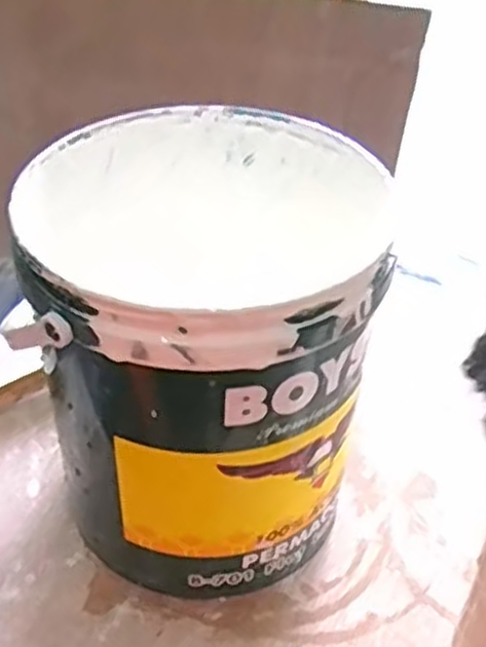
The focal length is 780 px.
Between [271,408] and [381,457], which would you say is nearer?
[271,408]

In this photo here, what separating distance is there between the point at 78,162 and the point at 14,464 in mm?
198

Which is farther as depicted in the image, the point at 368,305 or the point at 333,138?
the point at 333,138

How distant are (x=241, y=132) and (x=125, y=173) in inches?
2.55

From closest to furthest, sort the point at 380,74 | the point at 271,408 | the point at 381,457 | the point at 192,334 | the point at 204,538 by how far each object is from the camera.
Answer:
the point at 192,334 < the point at 271,408 < the point at 204,538 < the point at 381,457 < the point at 380,74

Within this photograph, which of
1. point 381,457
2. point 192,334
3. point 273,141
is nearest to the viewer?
point 192,334

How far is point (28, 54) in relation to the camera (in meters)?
1.397

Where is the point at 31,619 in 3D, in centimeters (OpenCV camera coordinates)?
(-11.3, 15.8, 40.0)

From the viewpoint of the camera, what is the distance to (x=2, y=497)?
46.2 cm

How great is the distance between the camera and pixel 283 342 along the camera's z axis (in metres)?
0.299

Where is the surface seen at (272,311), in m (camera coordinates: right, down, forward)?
(0.011, -0.004, 0.292)

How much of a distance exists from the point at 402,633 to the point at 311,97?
3.316ft

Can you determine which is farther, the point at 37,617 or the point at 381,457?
the point at 381,457

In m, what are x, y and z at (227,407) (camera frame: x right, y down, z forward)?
(-0.006, 0.035, 0.320)

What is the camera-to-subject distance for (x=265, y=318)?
292 mm

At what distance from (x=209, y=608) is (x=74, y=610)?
7.3 centimetres

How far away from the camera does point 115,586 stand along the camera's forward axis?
0.416 meters

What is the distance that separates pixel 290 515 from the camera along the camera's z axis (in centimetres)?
38.8

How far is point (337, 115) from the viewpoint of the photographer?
1.269m

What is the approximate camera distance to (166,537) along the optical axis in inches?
14.96

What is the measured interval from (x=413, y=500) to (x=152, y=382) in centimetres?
23.4

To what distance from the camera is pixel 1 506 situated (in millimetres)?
455

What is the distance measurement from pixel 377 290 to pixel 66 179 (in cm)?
16.8
